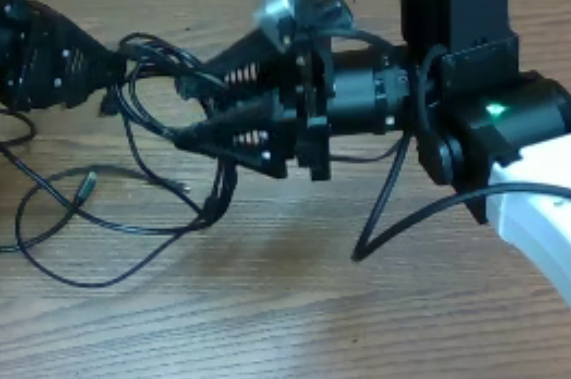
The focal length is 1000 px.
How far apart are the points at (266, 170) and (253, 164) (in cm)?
1.0
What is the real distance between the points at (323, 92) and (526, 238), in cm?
15.5
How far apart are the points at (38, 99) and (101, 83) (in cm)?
5.9
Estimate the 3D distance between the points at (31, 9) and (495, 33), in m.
0.288
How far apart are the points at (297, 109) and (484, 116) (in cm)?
12.2
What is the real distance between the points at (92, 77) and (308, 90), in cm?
15.7
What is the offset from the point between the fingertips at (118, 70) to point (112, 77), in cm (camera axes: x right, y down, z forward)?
-0.5, 0.5, -0.8
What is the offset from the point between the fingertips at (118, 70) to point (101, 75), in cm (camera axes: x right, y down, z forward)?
-1.2, 0.4, -1.5
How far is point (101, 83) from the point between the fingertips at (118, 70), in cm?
2.0
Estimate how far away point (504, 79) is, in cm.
61.6
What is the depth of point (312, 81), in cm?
64.0
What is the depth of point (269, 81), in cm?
69.8
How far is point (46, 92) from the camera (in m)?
0.675
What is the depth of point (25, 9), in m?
0.639
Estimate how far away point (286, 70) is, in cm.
64.9
